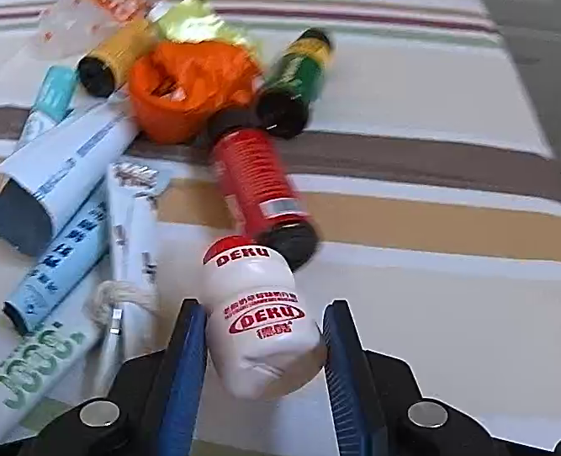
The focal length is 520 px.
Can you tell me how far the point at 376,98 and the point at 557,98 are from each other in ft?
2.385

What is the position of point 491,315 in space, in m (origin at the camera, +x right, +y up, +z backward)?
(0.067, -0.028, -0.154)

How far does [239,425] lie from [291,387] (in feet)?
0.092

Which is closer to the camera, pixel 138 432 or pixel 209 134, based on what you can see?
pixel 138 432

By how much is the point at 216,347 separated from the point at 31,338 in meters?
0.064

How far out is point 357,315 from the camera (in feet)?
0.513

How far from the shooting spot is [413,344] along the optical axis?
14.9cm

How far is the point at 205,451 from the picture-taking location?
0.422 feet

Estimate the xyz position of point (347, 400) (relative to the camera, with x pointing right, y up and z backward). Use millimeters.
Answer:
(12, -31, -90)

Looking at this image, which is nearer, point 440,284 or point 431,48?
point 440,284

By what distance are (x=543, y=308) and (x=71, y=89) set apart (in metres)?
0.214

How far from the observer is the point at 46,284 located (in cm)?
14.7

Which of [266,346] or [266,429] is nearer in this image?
[266,346]

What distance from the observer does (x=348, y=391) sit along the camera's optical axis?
91mm

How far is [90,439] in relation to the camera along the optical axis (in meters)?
0.072

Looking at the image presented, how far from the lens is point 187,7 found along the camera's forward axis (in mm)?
226

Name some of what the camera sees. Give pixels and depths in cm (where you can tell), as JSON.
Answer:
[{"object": "striped tablecloth", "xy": [392, 235], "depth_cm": 17.8}, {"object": "orange wrapper", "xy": [189, 91], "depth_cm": 19.2}, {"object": "green bottle", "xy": [304, 75], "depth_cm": 21.2}, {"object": "yellow bottle", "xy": [119, 59]}, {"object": "red bottle", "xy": [260, 184], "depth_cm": 16.6}]

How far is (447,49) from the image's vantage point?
0.267 metres
